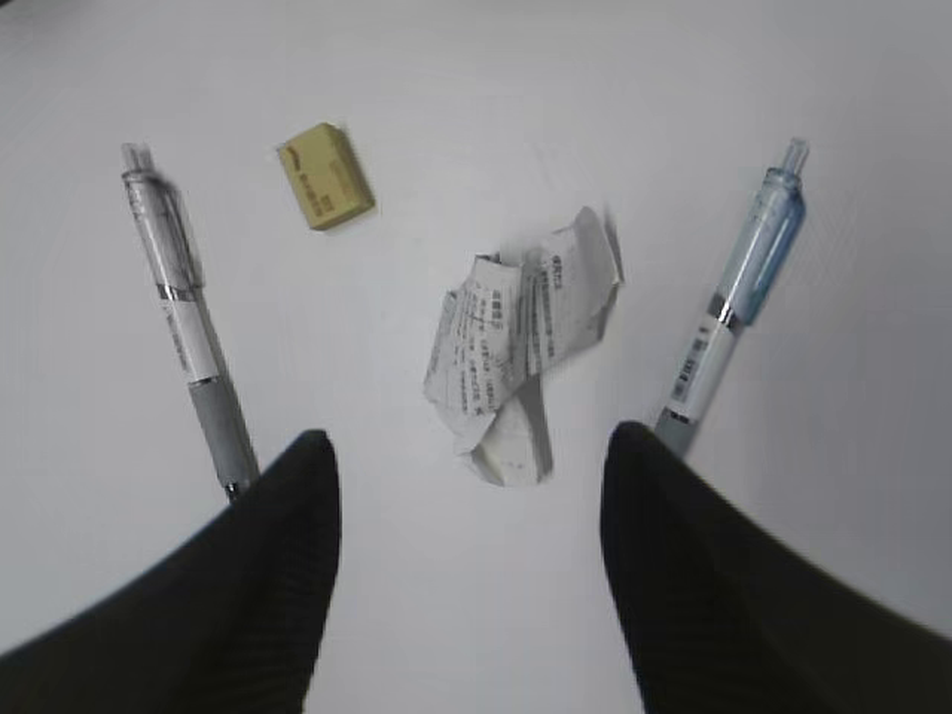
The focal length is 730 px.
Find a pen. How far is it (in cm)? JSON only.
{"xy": [778, 208], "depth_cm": 22.2}
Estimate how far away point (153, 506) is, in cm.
28.3
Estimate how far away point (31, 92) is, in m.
0.283
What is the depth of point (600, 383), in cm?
24.5
